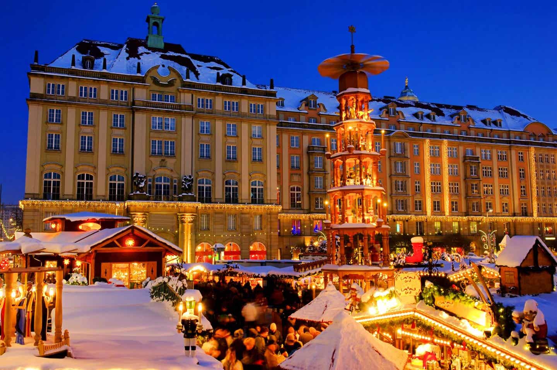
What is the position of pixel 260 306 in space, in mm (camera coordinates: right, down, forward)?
(-709, 4771, 20203)

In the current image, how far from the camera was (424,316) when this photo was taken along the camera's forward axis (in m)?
12.6

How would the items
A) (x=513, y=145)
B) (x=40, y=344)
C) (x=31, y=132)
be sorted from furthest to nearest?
(x=513, y=145) > (x=31, y=132) > (x=40, y=344)

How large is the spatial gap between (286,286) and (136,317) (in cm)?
1076

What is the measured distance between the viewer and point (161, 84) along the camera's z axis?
50.5 m

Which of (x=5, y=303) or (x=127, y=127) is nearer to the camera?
(x=5, y=303)

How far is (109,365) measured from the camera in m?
9.35

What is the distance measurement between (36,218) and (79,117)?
10.1 metres

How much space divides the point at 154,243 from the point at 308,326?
479 inches

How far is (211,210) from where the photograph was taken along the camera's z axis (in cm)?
5106

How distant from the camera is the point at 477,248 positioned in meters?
64.6

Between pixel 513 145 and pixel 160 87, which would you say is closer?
pixel 160 87

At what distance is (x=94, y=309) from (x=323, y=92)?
56.9 meters

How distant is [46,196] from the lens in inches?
1811

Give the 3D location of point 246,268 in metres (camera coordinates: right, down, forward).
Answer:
(-1.96, 5.17, 31.84)

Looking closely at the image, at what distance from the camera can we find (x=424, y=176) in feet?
217

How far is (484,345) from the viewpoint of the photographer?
423 inches

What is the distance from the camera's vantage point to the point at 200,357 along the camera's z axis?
11.6m

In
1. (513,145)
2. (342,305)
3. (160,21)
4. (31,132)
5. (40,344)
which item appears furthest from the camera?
(513,145)

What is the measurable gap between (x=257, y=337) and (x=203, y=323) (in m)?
2.34

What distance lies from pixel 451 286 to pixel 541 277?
2.48 m

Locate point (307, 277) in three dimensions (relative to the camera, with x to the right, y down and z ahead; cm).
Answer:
(167, 530, 2939)

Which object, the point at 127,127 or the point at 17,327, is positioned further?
the point at 127,127
